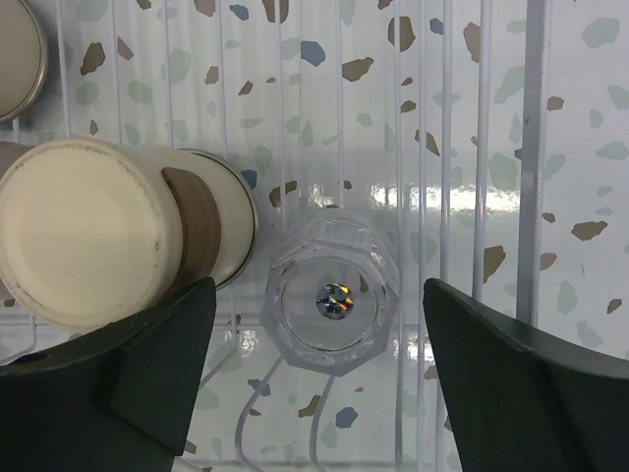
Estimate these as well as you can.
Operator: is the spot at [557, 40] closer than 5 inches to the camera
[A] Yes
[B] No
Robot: B
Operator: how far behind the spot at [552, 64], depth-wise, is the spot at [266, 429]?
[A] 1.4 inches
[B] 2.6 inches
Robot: A
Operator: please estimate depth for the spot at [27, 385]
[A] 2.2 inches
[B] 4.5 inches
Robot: A
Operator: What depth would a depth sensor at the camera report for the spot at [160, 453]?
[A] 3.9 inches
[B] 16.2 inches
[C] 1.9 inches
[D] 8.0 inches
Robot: A
